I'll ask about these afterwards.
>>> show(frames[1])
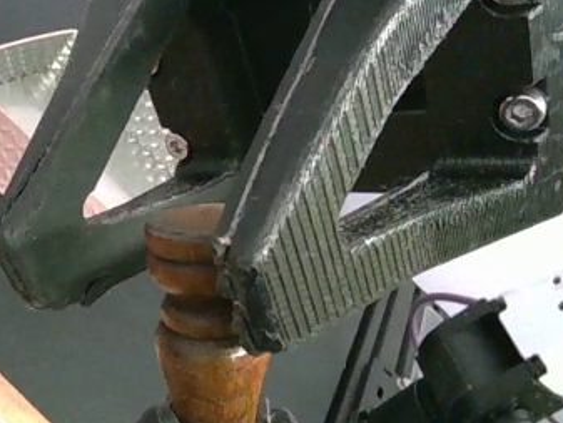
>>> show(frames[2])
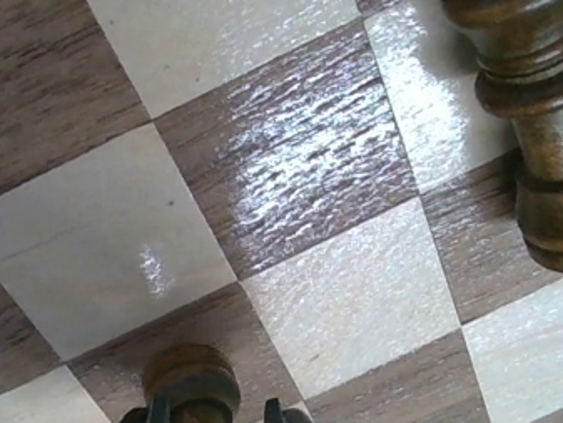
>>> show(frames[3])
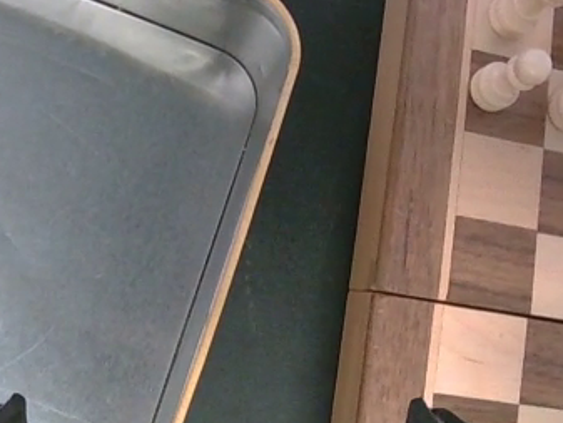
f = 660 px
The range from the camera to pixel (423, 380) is 8 inches.
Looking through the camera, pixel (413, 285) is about 9 inches away.
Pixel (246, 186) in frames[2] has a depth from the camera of 4 inches.
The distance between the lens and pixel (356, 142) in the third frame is 10 inches.
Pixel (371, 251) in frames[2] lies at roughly 4 inches from the camera.
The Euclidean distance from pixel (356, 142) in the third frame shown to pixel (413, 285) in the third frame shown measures 2 inches.
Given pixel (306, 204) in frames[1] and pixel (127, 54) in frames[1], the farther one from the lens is pixel (127, 54) in frames[1].
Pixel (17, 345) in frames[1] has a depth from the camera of 14 inches.
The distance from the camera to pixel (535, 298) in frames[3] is 9 inches.
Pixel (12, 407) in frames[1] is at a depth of 12 inches.
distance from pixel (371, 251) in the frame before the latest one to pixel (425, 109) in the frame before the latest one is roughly 1 inch
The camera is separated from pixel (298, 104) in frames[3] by 10 inches.
